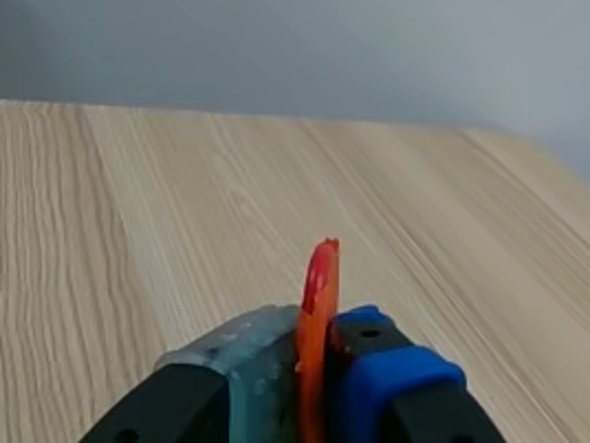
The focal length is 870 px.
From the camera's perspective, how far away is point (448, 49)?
0.778 metres

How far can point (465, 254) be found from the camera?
0.563 metres

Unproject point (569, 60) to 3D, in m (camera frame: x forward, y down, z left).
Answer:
(0.750, -0.141, -0.240)

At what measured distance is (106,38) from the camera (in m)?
0.875

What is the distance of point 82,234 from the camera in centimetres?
50.5

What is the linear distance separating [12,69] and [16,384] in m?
0.601

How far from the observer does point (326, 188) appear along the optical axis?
0.615 m

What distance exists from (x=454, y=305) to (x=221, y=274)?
0.446 feet

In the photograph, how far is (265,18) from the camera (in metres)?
0.819

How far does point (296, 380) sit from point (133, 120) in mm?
566

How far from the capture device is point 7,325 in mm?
418

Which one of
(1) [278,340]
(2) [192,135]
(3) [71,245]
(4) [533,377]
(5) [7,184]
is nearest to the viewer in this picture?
(1) [278,340]

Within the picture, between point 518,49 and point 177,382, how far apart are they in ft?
2.336

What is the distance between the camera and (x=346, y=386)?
108mm

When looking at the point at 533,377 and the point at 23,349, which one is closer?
the point at 23,349

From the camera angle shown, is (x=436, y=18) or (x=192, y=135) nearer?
(x=192, y=135)

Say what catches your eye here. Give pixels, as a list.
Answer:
- thin orange-red strip (320, 309)

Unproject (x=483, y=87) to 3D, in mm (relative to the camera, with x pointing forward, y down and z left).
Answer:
(781, -121, -171)
